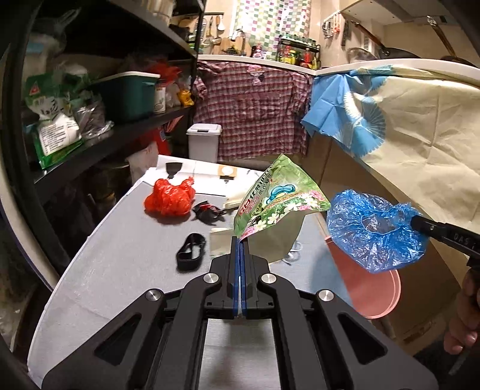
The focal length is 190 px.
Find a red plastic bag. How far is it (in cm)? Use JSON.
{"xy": [169, 199], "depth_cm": 33.2}
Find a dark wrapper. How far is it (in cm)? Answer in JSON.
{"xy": [207, 208], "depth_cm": 37.2}
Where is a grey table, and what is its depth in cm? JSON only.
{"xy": [126, 255], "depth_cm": 25.7}
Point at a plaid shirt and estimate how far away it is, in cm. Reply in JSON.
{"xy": [255, 110], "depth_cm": 113.9}
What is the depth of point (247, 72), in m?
1.001
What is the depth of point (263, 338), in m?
0.180
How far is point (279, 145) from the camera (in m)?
1.234
